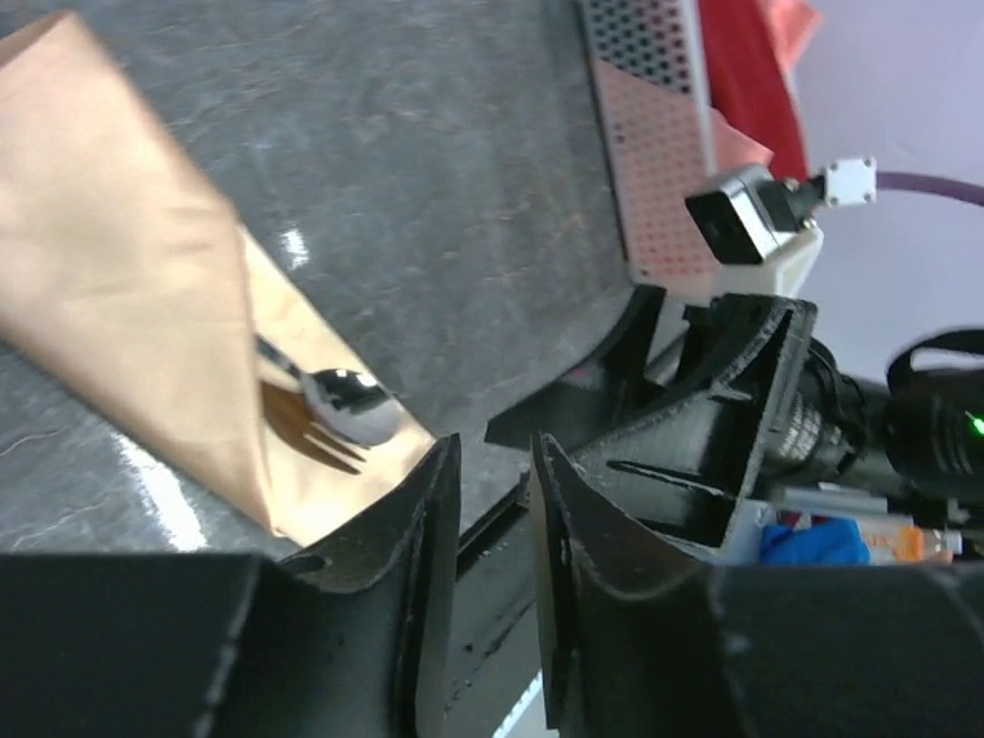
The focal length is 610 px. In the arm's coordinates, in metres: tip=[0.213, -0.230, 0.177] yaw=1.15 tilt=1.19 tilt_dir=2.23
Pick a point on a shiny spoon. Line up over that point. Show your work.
Shiny spoon: at (349, 403)
Going straight down, the gripper lands at: (228, 436)
Error right in the picture ~ 0.065 m
Error up in the picture ~ 0.015 m
Picture right, in the arm's axes = (cos(yaw), sin(yaw)) = (cos(1.15), sin(1.15)) = (0.408, 0.913)
Picture up, in the arm's axes = (-sin(yaw), cos(yaw)) = (-0.913, 0.408)
Move = error right * picture right + error up * picture up = 0.065 * (0.408, 0.913) + 0.015 * (-0.913, 0.408) = (0.013, 0.065) m
Target = tip + move = (0.213, -0.230) + (0.013, 0.065) = (0.226, -0.165) m
Length of the move = sqrt(0.013**2 + 0.065**2) = 0.066 m
Lined up to begin with (within 0.02 m)? 0.066 >= 0.02, so no
